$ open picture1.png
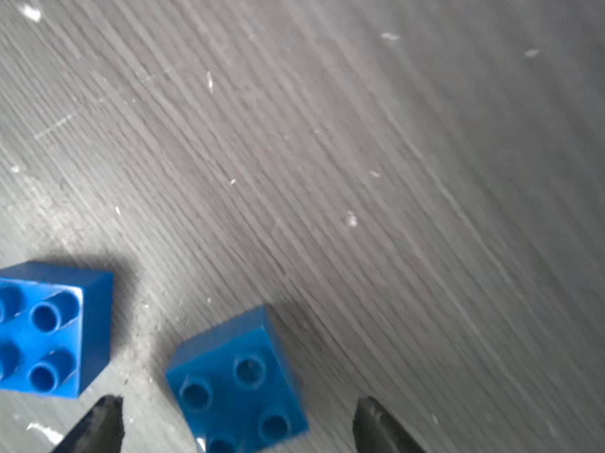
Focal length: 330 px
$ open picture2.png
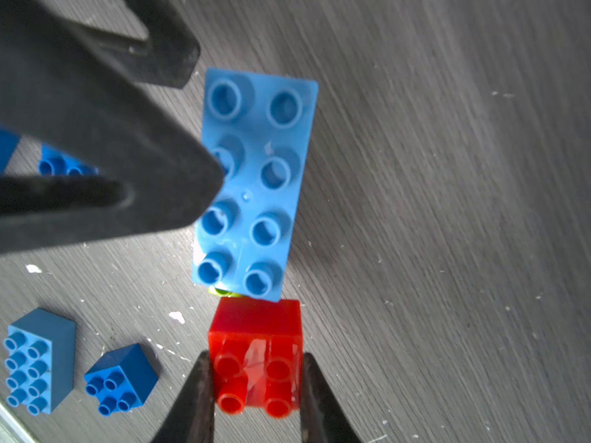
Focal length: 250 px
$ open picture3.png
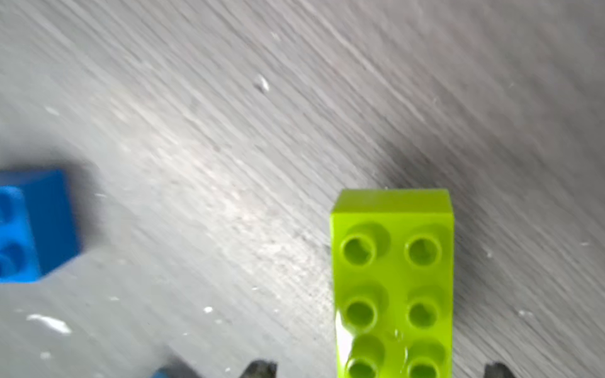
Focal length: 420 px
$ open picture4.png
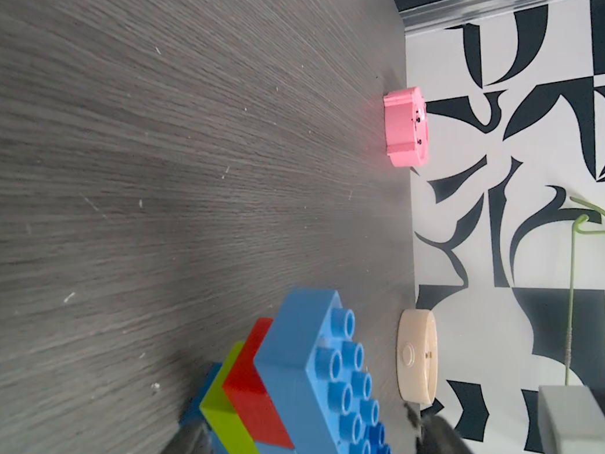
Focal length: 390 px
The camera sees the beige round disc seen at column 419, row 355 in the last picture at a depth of 0.537 m.
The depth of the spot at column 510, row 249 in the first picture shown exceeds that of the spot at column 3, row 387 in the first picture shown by 0.031 m.
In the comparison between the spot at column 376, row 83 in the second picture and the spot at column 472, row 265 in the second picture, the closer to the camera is the spot at column 376, row 83 in the second picture.
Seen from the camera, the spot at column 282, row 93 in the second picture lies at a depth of 0.061 m.
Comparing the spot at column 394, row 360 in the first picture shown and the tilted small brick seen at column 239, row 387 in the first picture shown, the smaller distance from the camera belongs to the tilted small brick seen at column 239, row 387 in the first picture shown.
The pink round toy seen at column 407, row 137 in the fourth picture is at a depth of 0.535 m.
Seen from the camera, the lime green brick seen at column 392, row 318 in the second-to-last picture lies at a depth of 0.109 m.
